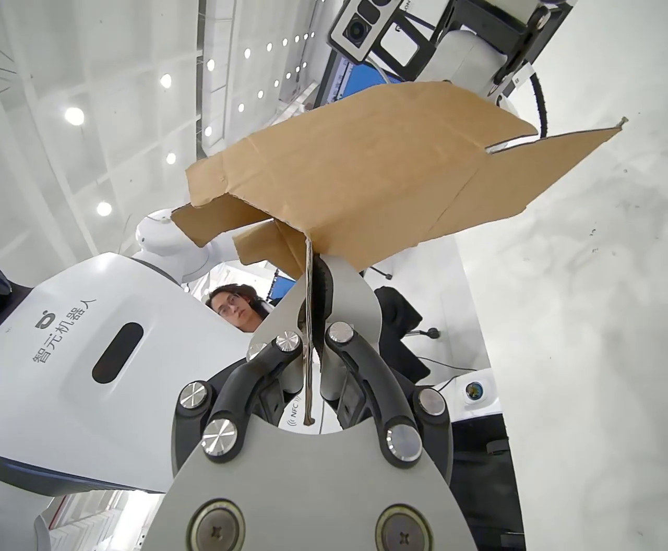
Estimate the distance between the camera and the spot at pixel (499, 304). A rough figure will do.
Approx. 30cm

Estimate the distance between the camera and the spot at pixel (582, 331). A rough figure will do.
Approx. 20cm

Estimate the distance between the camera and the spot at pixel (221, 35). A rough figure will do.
Approx. 353cm

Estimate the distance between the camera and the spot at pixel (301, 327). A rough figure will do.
Approx. 10cm

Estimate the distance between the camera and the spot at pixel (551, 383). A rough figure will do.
Approx. 21cm

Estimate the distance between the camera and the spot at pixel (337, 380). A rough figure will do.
Approx. 9cm

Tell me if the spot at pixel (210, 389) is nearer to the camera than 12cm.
Yes

